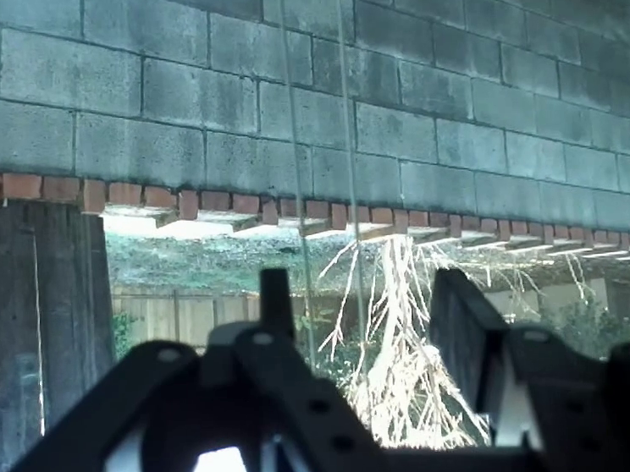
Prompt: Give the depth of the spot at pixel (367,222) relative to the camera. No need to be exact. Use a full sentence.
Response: The camera sees the spot at pixel (367,222) at a depth of 219 cm.

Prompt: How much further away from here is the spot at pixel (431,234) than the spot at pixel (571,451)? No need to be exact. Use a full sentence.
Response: The additional distance from the camera to the spot at pixel (431,234), beyond the spot at pixel (571,451), is 230 cm.

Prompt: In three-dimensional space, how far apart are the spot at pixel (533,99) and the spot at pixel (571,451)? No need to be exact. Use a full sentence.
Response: The spot at pixel (533,99) and the spot at pixel (571,451) are 296 cm apart.

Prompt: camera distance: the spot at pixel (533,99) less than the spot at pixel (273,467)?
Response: no

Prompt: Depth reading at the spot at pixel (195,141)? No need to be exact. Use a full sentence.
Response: Relative to the camera, the spot at pixel (195,141) sits at a depth of 185 cm.

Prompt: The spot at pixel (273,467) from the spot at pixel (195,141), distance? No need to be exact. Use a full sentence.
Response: Measured in 3D, the distance from the spot at pixel (273,467) to the spot at pixel (195,141) is 181 cm.

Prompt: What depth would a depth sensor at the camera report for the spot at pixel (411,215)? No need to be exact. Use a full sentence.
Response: The camera depth at the spot at pixel (411,215) is 232 cm.

